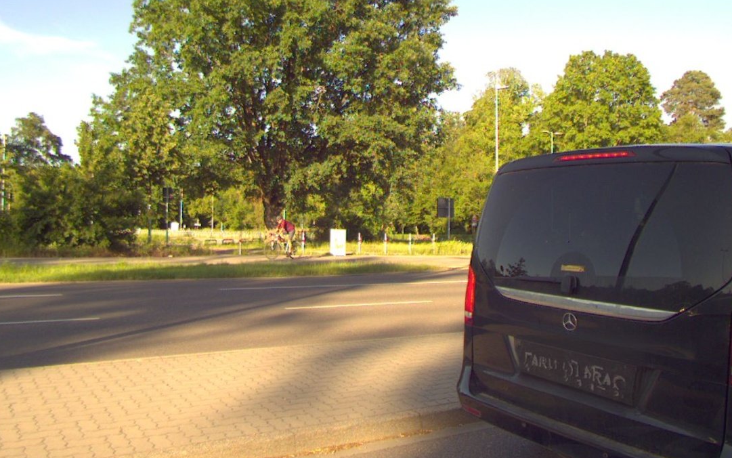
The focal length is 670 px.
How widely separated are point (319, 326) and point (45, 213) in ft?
60.0

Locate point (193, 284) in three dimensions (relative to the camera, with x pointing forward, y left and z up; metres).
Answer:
(13.59, 3.56, -1.09)

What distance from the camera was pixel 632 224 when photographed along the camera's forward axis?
3072 millimetres

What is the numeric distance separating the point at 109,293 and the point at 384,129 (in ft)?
93.9

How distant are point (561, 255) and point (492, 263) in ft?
1.68

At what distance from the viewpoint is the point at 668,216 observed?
302cm

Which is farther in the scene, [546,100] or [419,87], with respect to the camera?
[546,100]

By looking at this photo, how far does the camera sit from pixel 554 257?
3.46m

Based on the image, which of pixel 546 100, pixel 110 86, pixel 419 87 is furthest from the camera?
pixel 546 100

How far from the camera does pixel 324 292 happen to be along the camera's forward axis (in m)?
12.6

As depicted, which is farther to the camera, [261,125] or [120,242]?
[261,125]

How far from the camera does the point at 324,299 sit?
11491 millimetres

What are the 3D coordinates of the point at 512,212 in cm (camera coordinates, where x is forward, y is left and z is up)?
(383, -82, 9)

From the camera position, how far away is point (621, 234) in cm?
315

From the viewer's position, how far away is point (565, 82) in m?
76.0

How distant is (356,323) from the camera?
8883mm

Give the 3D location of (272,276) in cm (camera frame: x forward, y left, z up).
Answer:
(1637, 231, -113)

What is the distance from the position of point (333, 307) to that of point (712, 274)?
26.5ft

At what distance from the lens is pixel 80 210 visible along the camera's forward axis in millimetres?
23379

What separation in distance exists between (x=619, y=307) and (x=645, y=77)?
7739 centimetres

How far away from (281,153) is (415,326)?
33.9m

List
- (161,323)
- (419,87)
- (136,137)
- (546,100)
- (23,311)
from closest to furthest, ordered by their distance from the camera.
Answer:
(161,323)
(23,311)
(136,137)
(419,87)
(546,100)

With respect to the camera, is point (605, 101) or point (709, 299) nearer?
point (709, 299)
